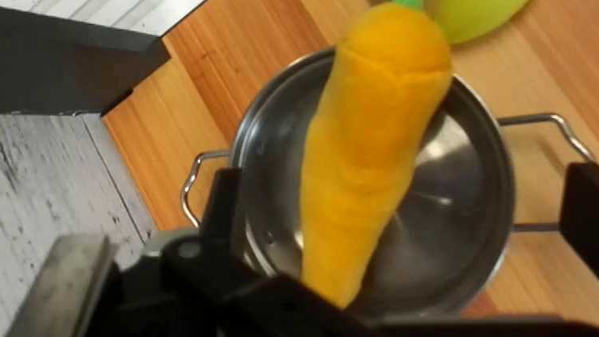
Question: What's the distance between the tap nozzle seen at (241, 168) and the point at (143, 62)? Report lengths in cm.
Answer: Not in this picture.

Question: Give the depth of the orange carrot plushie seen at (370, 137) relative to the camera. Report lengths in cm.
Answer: 17.5

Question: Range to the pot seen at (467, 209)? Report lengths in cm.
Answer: 21.1

